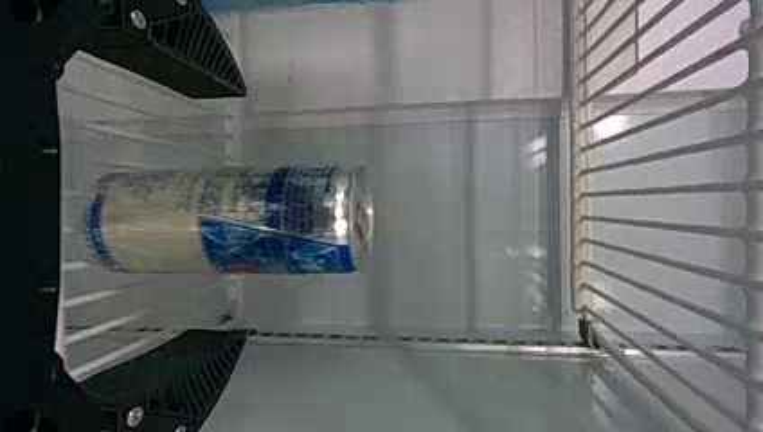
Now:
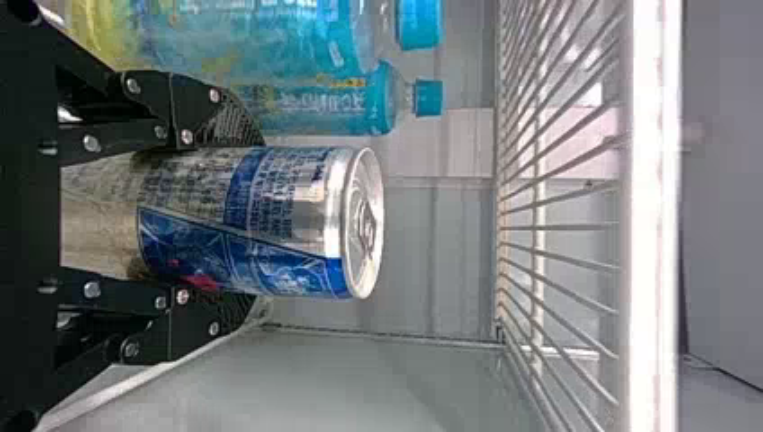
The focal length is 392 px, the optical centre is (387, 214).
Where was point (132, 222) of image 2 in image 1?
moved
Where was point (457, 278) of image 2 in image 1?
[512, 250]
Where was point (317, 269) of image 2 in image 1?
moved
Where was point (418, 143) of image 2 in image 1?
[446, 51]
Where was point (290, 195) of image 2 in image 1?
moved
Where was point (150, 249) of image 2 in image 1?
moved
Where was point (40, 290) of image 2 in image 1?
on the gripper
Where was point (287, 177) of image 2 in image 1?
moved
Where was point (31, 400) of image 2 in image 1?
on the gripper
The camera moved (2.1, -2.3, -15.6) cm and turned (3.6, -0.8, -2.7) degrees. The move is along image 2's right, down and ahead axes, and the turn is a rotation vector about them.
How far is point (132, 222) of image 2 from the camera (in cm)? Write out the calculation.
In image 1: it moved, so can't triangulate
Depth ≈ 12.9 cm
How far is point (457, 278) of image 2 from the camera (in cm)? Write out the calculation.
In image 1: (512, 250)
Lens distortion: small
With the camera's turn undone = (512, 250) rotated by (-3.6, 0.8, 2.7) degrees = (517, 281)
Parallax in x = 517 - 457 = 60 px
Pixels from centre = 517 - 387 = 130 px
Depth = (focal length × move right - pixels from centre × move ahead) / parallax = (392 × 2.1 - 130 × (-15.6)) / 60 = (823.2 - (-2028)) / 60 = 2851.2 / 60 = 47.5 cm
